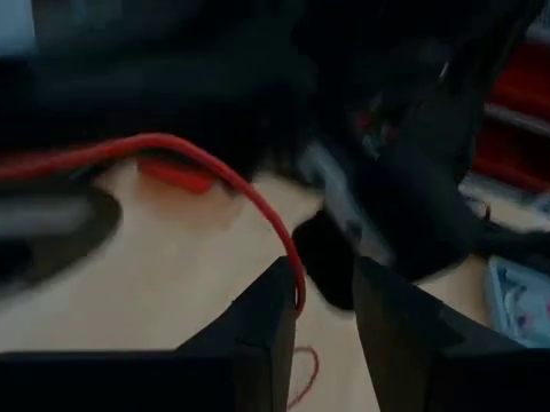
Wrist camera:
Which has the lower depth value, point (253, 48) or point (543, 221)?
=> point (253, 48)
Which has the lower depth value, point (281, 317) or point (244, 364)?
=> point (244, 364)
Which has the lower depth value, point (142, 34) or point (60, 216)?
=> point (60, 216)
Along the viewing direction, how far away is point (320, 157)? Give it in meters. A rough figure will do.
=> approximately 0.12 meters
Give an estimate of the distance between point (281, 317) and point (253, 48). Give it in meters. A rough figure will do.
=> approximately 0.08 meters
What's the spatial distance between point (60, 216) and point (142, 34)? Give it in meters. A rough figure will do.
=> approximately 0.05 meters
